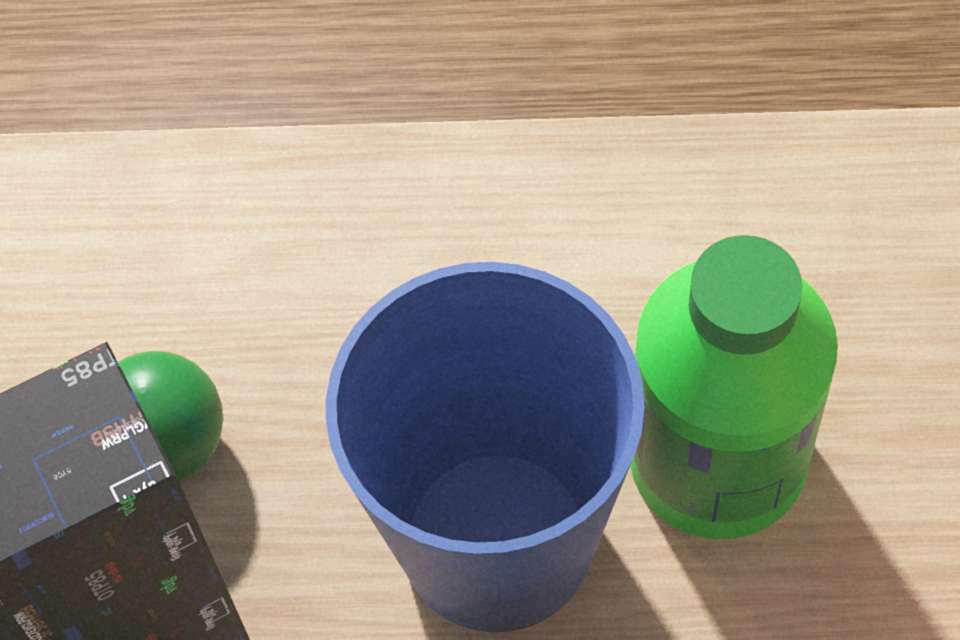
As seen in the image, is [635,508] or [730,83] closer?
[635,508]

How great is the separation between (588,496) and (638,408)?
0.086m

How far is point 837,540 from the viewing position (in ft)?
2.151

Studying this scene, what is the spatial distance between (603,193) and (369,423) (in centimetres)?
15.4

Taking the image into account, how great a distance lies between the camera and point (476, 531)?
25.89 inches

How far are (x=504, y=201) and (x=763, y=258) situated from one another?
0.166m

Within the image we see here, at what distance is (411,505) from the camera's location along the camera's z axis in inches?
25.82

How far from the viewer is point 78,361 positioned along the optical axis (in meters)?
0.504

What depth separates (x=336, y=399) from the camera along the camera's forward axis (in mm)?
566

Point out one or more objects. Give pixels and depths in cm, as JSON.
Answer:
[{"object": "bottle", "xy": [731, 388], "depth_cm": 57.5}]

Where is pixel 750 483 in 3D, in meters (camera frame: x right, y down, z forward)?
(0.080, 0.048, 0.616)

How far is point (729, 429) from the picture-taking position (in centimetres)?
58.2

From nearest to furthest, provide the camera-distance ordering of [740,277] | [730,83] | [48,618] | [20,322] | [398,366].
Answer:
[48,618] → [740,277] → [398,366] → [20,322] → [730,83]

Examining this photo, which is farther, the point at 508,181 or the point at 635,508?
the point at 508,181

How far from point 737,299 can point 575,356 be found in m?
0.060

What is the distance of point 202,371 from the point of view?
25.89 inches

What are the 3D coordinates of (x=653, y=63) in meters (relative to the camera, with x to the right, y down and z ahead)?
(0.133, -0.197, 1.600)

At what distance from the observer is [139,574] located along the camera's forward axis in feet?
1.726
